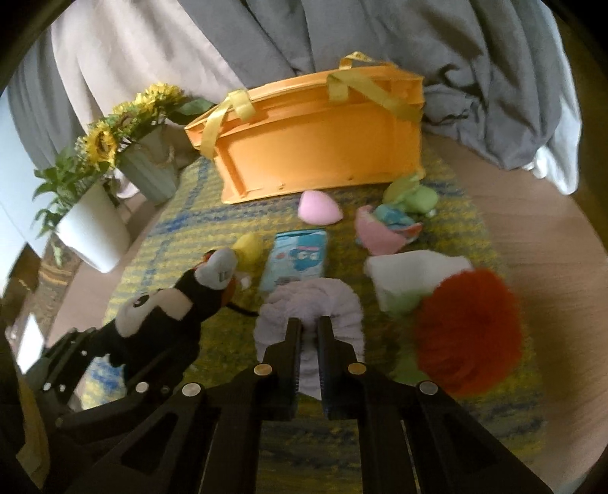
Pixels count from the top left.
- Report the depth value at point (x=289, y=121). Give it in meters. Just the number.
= 0.230
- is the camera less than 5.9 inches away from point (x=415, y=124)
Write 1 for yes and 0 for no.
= 0
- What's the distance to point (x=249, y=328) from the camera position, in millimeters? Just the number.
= 196
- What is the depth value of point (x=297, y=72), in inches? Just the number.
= 14.2
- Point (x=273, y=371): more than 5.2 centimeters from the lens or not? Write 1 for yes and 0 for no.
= 1
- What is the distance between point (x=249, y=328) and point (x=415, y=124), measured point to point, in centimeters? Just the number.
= 28.8
